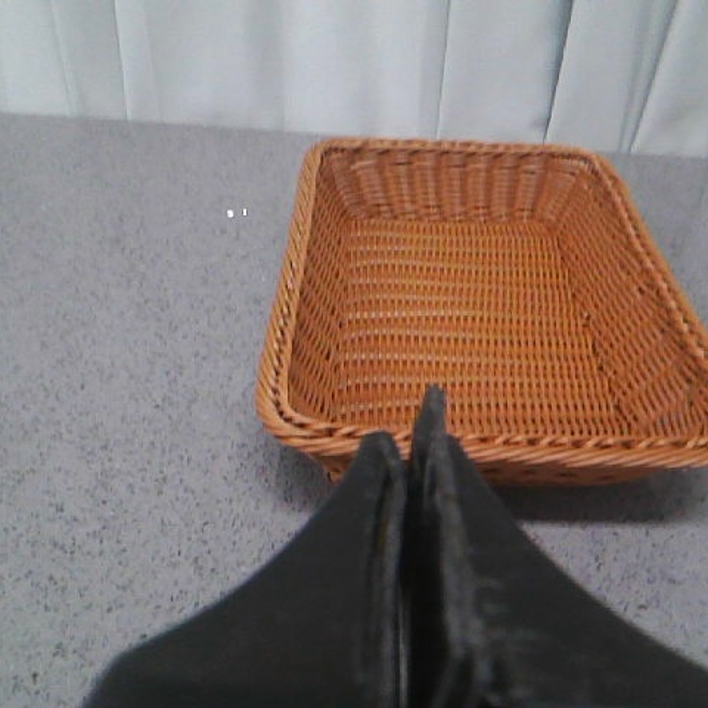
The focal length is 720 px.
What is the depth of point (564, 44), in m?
0.707
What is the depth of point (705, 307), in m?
0.548
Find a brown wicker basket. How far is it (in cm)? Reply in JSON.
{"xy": [496, 273], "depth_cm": 54.4}
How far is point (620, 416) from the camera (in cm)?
42.6
